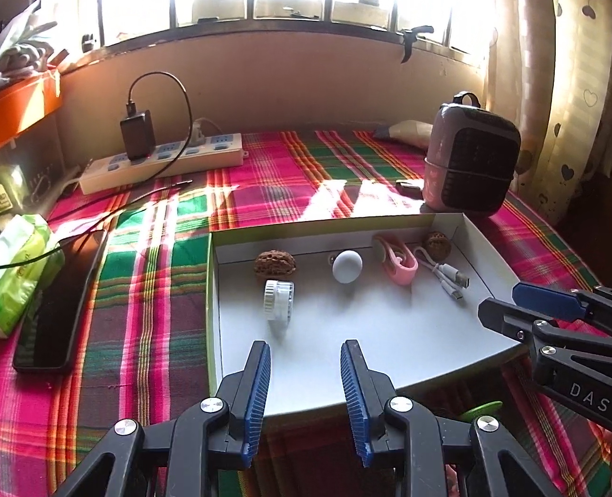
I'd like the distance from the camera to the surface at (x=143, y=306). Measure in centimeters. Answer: 20.3
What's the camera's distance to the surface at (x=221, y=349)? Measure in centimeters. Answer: 17.8
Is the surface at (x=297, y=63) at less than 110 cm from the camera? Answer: yes
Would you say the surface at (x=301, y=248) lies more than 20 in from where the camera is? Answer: no
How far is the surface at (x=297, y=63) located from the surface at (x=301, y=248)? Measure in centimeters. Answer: 40.3
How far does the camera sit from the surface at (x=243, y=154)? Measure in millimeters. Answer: 414
